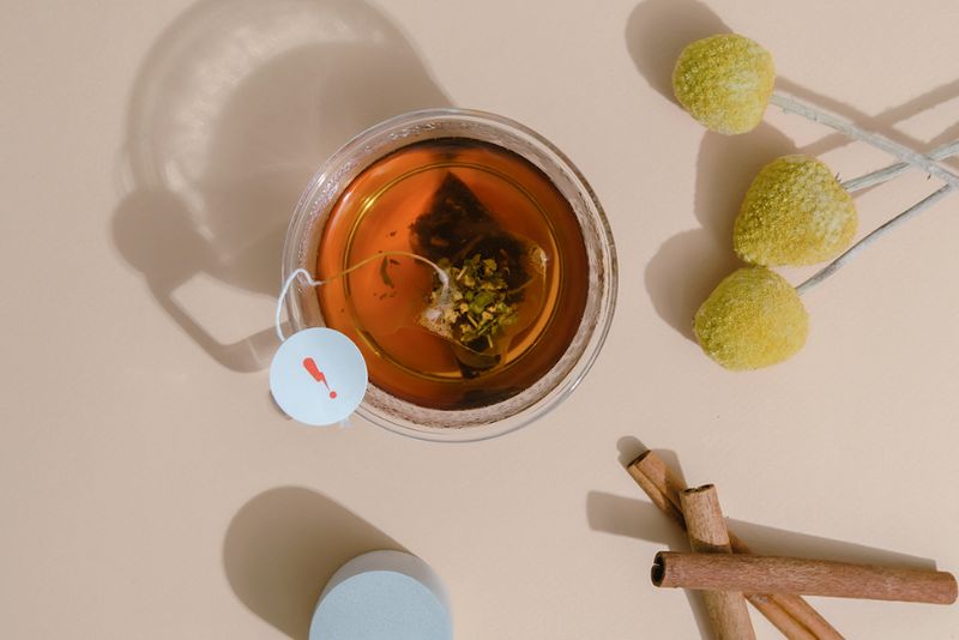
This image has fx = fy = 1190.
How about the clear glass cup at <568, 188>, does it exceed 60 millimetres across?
Yep
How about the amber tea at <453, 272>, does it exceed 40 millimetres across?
Yep
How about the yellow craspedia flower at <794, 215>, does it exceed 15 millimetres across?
Yep
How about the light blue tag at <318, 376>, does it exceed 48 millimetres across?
Nope
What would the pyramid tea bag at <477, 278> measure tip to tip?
Roughly 58 millimetres.
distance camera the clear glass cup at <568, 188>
I'd estimate 349 millimetres.
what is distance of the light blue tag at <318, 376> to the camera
Somewhere near 317 millimetres.
